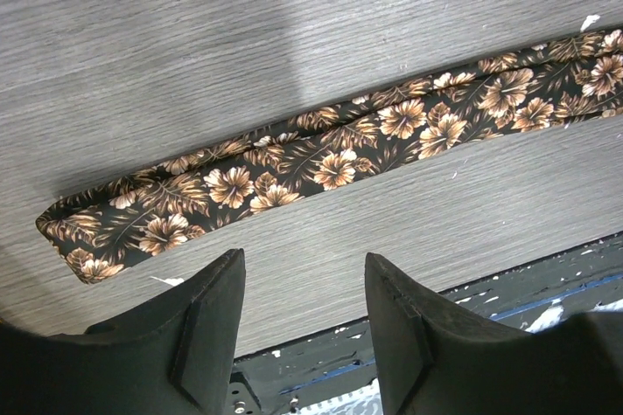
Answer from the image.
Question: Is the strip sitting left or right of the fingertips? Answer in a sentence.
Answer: Relative to the gripper, the strip is on the right.

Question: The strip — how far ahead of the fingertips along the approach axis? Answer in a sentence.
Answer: The forward offset of the strip from the gripper's fingertips along the gripper's axis is 110 mm.

